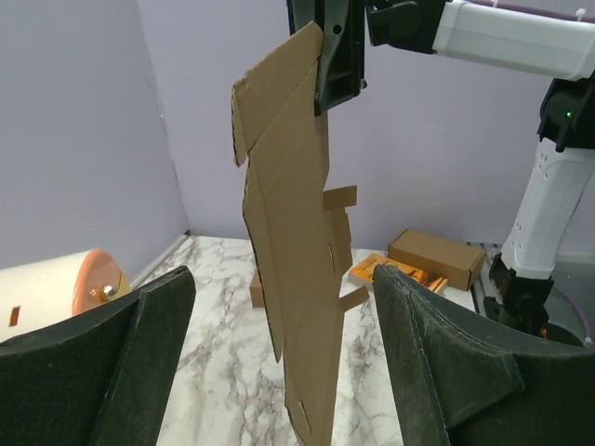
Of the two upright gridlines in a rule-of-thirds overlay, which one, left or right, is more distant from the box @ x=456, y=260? left
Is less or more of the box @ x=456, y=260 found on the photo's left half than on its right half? less
